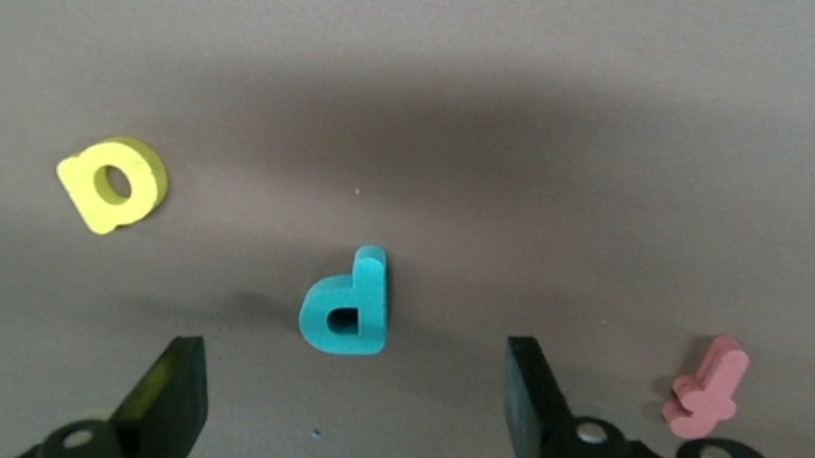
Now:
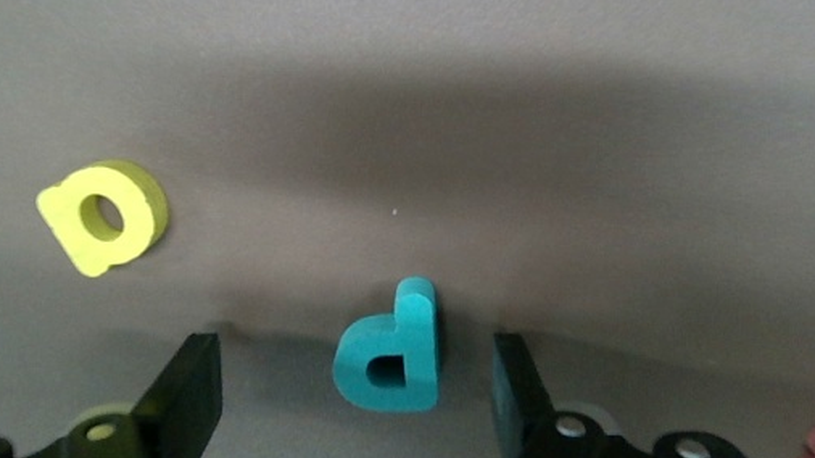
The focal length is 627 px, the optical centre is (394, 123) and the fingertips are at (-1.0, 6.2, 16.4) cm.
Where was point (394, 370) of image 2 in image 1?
[350, 320]
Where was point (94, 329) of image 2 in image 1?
[96, 280]
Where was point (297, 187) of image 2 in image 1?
[278, 168]
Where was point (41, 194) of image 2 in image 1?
[61, 163]
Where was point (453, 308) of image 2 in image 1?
[399, 270]
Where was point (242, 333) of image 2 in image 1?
[223, 284]
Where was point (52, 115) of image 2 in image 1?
[73, 97]
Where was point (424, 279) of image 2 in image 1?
[378, 247]
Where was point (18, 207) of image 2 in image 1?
[38, 173]
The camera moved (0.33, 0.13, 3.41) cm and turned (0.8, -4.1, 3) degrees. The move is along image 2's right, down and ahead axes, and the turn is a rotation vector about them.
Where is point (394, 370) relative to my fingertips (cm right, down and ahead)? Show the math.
Same point in image 1: (350, 320)
Lens distortion: small
With the camera's turn undone = (350, 320) rotated by (-0.8, 4.1, -3) degrees = (405, 330)
Shift in y = 330 - 370 = -40 px
Pixels from centre = 330 - 123 = 207 px
Depth = (focal length * move down - pixels from centre * move ahead) / shift = (627 * 0.13 - 207 * 3.41) / (-40) = (81.51 - 705.87) / (-40) = -624.36 / (-40) = 15.6 cm
Right of the camera = (x - centre x) * depth / focal length = (394 - 394) * 15.6 / 627 = 0.0 cm
Down from the camera = (y - centre y) * depth / focal length = (370 - 123) * 15.6 / 627 = 6.1 cm
From the fingertips = (right, down, depth) - fingertips = (0.0, 6.1, 15.6) - (-1.0, 6.2, 16.4) = (1.0, -0.1, -0.8) cm
If I closed now, would that point be between the fingertips? yes
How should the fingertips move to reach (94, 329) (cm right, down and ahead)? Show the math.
Same point in image 1: (96, 280)
Lens distortion: small
With the camera's turn undone = (96, 280) rotated by (-0.8, 4.1, -3) degrees = (157, 298)
Shift in x = 157 - 94 = 63 px
Pixels from centre = 157 - 394 = -237 px
Depth = (focal length * move right - pixels from centre * move ahead) / shift = (627 * 0.33 - (-237) * 3.41) / 63 = (206.91 - (-808.17)) / 63 = 1015.08 / 63 = 16.1 cm
Right of the camera ≈ -7.9 cm
Down from the camera ≈ 5.4 cm
From the fingertips = (right, down, depth) - fingertips = (-7.9, 5.4, 16.1) - (-1.0, 6.2, 16.4) = (-6.9, -0.8, -0.3) cm
If I closed now, would that point be between the fingertips? no
